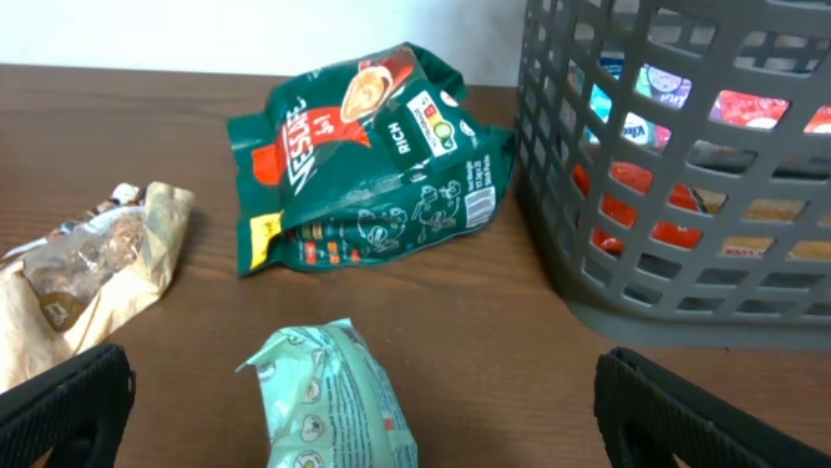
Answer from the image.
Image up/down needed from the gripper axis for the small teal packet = Down
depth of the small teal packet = 20.1 cm
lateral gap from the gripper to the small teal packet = Left 1.0 cm
